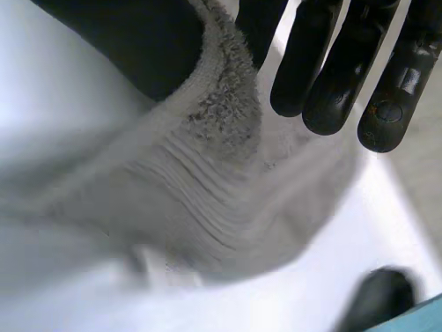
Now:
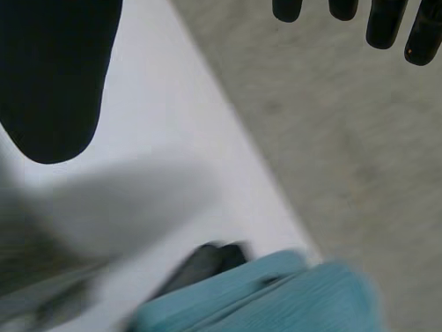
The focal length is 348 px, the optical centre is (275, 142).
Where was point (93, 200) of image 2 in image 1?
[293, 219]
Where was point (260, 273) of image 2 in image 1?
out of view
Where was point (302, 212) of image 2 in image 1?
[437, 241]
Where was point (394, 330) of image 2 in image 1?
out of view
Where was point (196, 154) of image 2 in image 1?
[351, 177]
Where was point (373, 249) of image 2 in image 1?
out of view
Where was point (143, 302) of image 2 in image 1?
[337, 321]
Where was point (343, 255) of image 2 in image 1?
out of view
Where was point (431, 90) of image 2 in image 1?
out of view
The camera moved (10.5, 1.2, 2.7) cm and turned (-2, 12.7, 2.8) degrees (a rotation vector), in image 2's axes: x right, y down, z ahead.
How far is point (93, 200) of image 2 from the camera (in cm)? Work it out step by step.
Match in image 1: (293, 219)
Lens distortion: small
Corrected for the turn = (293, 219) rotated by (2, -12.7, -2.8) degrees = (219, 208)
Parallax in x = 219 - 93 = 126 px
Pixels from centre = 219 - 275 = -56 px
Depth = (focal length · move right - pixels from centre · move ahead) / parallax = (348 · 10.5 - (-56) · 2.7) / 126 = (3654 - (-151.2)) / 126 = 3805.2 / 126 = 30.2 cm
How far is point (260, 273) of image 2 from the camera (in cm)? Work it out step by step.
Match in image 1: out of view, so can't triangulate
Depth ≈ 29.4 cm
